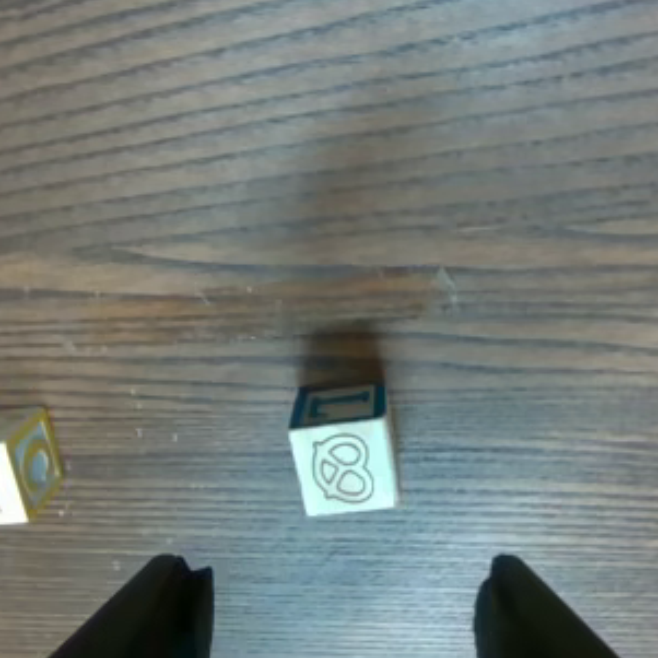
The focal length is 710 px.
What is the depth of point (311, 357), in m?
0.23
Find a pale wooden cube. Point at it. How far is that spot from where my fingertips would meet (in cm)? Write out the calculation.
Where the fingertips would meet: pixel (312, 596), depth: about 9.5 cm
Pale wooden cube: pixel (339, 429), depth: about 20.8 cm
Forward = object depth - fingertip depth = 20.8 - 9.5 = 11.3 cm
Right of the fingertips: about 0.7 cm
Down from the fingertips: about -0.9 cm
Straight-line distance = sqrt(forward^2 + right^2 + down^2) = sqrt(11.3^2 + 0.7^2 + (-0.9)^2) = 11.4 cm
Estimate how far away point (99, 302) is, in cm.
23.4
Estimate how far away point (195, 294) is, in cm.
23.0
